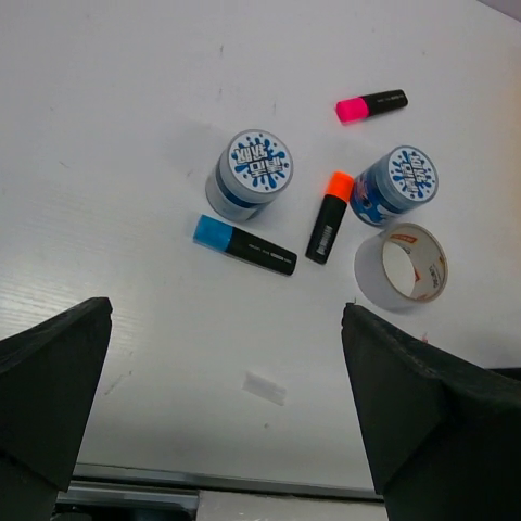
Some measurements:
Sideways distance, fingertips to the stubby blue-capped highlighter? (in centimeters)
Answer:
My estimate is 0.8 centimeters right.
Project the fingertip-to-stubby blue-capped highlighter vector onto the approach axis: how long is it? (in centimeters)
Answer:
Something like 19.1 centimeters.
